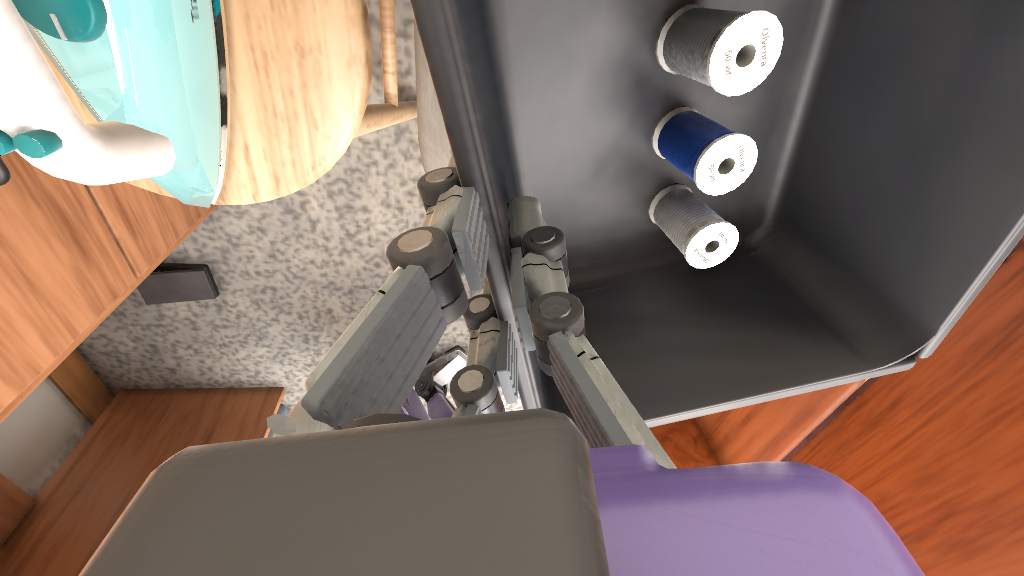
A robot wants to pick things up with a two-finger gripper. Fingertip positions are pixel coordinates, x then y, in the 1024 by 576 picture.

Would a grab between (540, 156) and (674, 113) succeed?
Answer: No

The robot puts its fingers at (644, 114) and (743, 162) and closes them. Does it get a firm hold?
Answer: Yes

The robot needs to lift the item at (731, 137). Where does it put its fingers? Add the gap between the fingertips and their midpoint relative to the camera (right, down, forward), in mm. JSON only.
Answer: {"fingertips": [[661, 185], [730, 97]], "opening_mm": 50, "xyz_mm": [95, -75, 203]}

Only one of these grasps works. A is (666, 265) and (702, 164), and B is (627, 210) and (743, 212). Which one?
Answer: B

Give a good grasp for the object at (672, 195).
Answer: [[652, 247], [721, 186]]

